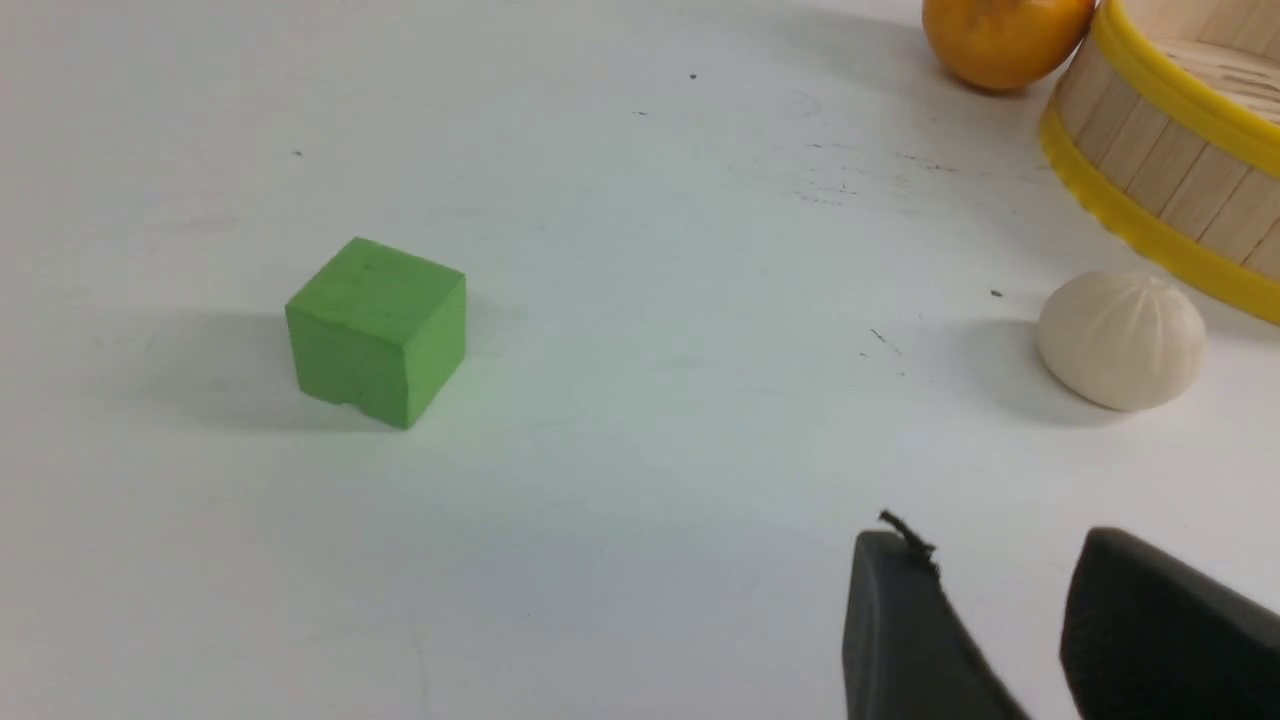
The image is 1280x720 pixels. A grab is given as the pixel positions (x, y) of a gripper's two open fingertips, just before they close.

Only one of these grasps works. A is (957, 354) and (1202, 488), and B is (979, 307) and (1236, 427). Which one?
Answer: B

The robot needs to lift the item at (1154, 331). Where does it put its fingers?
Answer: [[999, 325], [1215, 404]]

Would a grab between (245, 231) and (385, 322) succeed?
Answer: No

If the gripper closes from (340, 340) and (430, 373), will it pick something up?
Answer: No

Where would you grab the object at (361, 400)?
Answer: [[282, 319], [487, 398]]

